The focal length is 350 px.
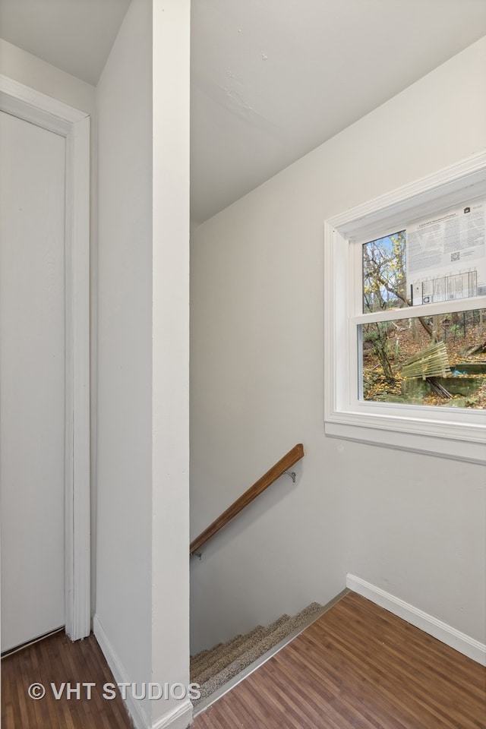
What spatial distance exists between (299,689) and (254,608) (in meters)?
1.11

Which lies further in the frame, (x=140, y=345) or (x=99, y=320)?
(x=99, y=320)

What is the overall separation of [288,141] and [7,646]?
244cm

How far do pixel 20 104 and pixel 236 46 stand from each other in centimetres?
81

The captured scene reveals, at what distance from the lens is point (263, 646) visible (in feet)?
4.69

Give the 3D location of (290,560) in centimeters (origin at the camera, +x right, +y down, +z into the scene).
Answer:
(26, 107, 190)

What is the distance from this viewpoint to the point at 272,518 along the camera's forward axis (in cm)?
203

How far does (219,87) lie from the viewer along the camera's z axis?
4.69 ft

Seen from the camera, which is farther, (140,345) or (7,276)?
(7,276)

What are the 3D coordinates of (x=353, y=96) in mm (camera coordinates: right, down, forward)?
(461, -1120, 1455)

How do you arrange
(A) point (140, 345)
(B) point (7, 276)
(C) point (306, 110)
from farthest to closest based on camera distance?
(C) point (306, 110), (B) point (7, 276), (A) point (140, 345)

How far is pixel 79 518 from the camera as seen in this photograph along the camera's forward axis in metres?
1.35

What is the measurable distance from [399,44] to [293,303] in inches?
42.8

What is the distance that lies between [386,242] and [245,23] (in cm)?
98

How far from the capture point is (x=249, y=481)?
2223 mm

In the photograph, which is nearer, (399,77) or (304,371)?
(399,77)

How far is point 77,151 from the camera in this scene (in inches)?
54.1

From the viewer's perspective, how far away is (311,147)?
180 centimetres

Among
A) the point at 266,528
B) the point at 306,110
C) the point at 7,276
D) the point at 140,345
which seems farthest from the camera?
the point at 266,528

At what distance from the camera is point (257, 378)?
219 centimetres

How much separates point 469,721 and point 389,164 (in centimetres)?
193

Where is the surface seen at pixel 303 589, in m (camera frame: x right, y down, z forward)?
(0.32, 1.18, 1.83)

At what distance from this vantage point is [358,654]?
1234 mm
